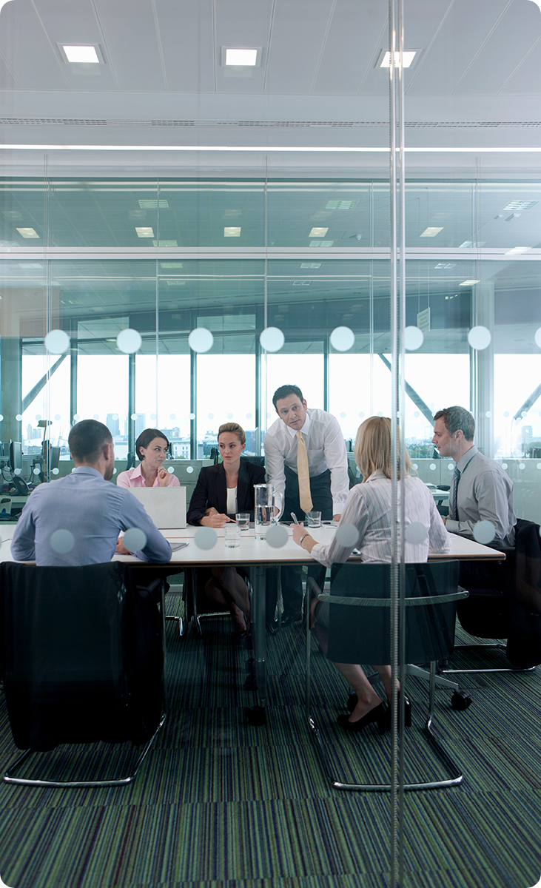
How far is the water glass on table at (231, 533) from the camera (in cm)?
224.6
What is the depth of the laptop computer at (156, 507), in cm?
241.0
